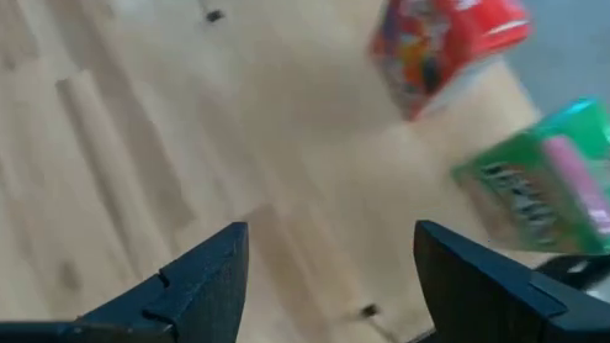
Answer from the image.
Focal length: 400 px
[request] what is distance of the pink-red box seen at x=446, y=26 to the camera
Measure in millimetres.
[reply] ~224 mm.
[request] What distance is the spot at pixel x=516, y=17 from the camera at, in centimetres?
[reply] ~21.2 cm.
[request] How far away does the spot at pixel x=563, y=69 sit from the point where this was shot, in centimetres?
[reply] ~141.6 cm.
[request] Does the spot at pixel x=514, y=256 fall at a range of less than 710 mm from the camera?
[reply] Yes.
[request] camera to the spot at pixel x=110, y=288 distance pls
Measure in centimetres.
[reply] ~43.4 cm.
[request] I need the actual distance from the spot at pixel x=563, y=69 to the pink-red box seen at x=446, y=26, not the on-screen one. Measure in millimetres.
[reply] ~1482 mm.
